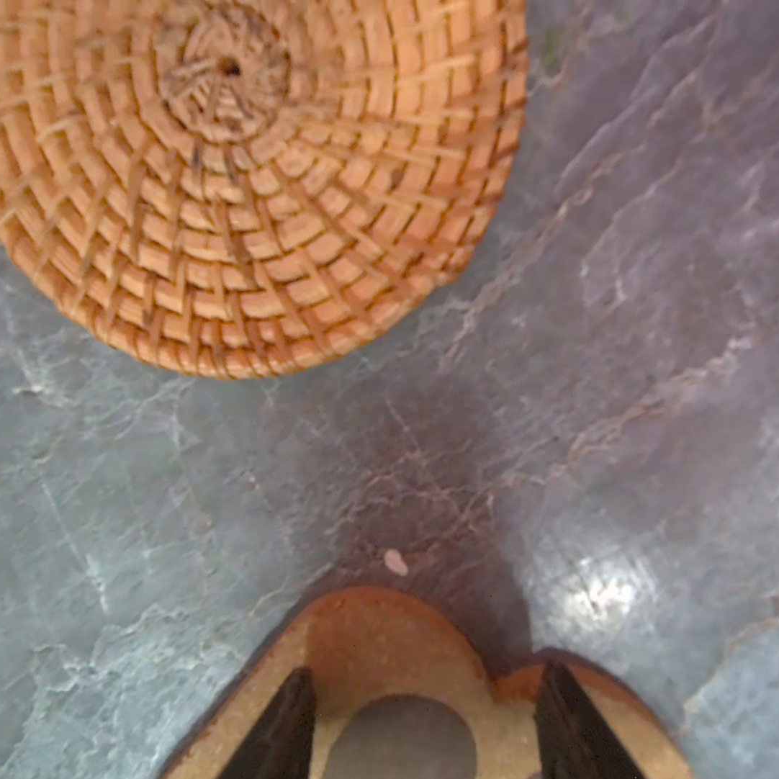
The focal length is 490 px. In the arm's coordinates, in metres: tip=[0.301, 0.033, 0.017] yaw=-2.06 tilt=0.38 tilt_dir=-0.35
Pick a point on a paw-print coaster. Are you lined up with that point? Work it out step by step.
Paw-print coaster: pixel (388, 635)
Spot straight below the gripper: (416, 688)
Error right in the image ~ -0.006 m
Error up in the image ~ 0.011 m
Image right, in the arm's axes = (cos(yaw), sin(yaw)) = (cos(-2.06), sin(-2.06)) = (-0.470, -0.883)
Image up, in the arm's axes = (-sin(yaw), cos(yaw)) = (0.883, -0.470)
Move = error right * image right + error up * image up = -0.006 * (-0.470, -0.883) + 0.011 * (0.883, -0.470) = (0.013, 0.000) m
New position = tip + move = (0.301, 0.033) + (0.013, 0.000) = (0.314, 0.033) m
Length of the move = sqrt(0.013**2 + 0.000**2) = 0.013 m
Lined up (within 0.02 m)? 0.013 < 0.02, so yes
